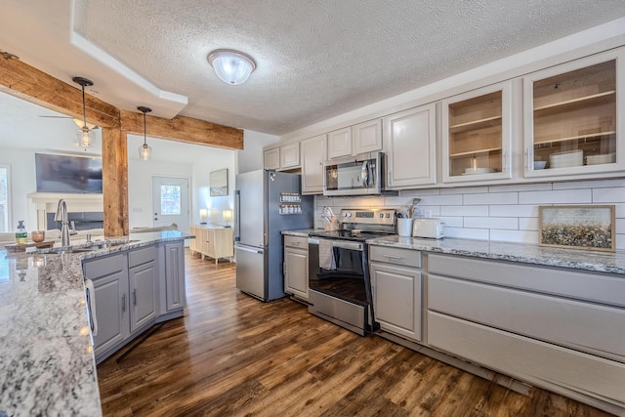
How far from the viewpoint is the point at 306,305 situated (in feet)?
10.8

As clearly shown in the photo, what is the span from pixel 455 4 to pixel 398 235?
1828 millimetres

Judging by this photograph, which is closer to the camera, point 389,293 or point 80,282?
point 80,282

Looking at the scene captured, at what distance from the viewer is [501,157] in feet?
6.78

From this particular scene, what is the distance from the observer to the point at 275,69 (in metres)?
2.29

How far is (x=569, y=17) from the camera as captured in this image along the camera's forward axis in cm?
171

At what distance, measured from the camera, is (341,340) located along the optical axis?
96.4 inches

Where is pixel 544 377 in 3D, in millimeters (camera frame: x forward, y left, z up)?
(1678, -1405, -1023)

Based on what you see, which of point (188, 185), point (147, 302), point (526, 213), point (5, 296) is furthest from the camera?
point (188, 185)

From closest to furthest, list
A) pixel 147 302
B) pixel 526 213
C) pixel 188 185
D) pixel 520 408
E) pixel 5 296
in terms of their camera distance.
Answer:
1. pixel 5 296
2. pixel 520 408
3. pixel 526 213
4. pixel 147 302
5. pixel 188 185

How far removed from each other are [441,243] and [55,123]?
554 centimetres

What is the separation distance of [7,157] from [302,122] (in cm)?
596

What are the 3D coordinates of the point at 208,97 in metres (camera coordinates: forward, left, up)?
(2.82, 1.06, 1.13)

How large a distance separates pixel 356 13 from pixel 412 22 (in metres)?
0.37

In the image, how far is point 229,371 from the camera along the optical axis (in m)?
1.99

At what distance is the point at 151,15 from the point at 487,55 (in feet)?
7.70

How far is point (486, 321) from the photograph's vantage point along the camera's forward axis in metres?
1.87

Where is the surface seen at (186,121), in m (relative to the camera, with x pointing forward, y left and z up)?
(3.45, 1.58, 1.08)

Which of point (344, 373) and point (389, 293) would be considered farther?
point (389, 293)

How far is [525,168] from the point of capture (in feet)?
6.34

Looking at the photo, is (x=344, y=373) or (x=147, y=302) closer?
(x=344, y=373)

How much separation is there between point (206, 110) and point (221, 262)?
11.5ft

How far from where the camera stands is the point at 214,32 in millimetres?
1803
